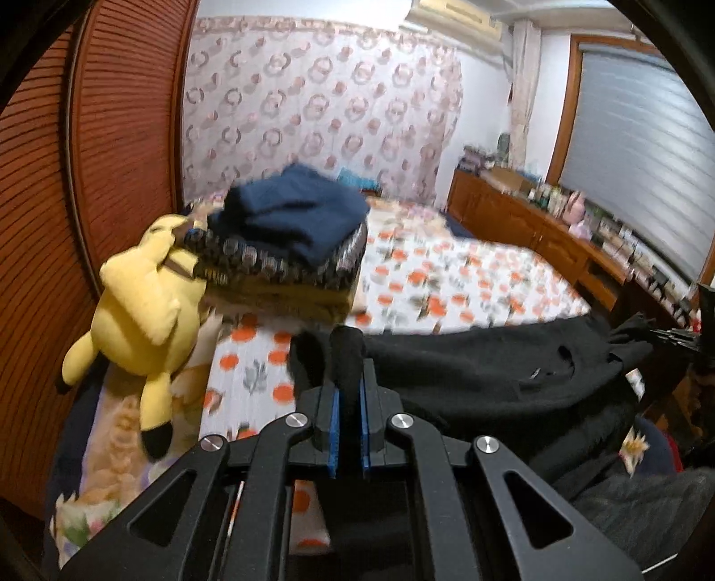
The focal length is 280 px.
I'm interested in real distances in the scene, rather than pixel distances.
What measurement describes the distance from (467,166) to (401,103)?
741 mm

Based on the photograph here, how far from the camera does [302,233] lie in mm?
255

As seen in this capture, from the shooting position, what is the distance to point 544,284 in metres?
0.460

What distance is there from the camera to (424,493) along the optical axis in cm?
5.0

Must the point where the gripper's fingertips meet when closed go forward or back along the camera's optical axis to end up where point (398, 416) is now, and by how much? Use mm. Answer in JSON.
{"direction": "back", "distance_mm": 52}

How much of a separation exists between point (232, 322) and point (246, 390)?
0.281 feet

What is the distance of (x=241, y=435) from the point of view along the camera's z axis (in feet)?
0.604

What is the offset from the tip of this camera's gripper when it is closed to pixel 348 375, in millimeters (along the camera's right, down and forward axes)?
(-1, -6, -22)

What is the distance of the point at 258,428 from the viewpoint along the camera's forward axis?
0.627 ft

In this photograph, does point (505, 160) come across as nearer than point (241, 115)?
No

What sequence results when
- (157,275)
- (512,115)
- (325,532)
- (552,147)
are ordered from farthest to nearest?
(512,115) → (552,147) → (157,275) → (325,532)

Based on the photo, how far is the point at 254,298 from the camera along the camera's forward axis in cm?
27.0

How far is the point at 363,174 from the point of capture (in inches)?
78.23

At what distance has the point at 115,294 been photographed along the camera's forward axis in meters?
0.315

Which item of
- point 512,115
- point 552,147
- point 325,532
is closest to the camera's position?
point 325,532

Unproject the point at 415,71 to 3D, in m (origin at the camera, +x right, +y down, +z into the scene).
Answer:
(0.474, -1.712, 1.485)

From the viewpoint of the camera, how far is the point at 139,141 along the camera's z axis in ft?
1.904

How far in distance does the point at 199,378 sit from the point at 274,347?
30.8cm

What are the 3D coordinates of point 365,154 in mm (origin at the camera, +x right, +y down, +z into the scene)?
(108, -1120, 1887)

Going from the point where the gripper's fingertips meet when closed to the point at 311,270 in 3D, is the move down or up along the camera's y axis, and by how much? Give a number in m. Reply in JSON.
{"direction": "up", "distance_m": 0.065}

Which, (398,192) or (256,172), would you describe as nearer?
(256,172)

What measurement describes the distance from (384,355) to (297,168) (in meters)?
0.336

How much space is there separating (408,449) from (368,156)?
7.104 feet

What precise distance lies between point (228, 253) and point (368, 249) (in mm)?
243

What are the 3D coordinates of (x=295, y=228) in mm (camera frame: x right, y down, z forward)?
(-53, -71, 256)

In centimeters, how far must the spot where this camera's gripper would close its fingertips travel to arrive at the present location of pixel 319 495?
10.1

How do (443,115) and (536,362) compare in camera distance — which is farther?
(443,115)
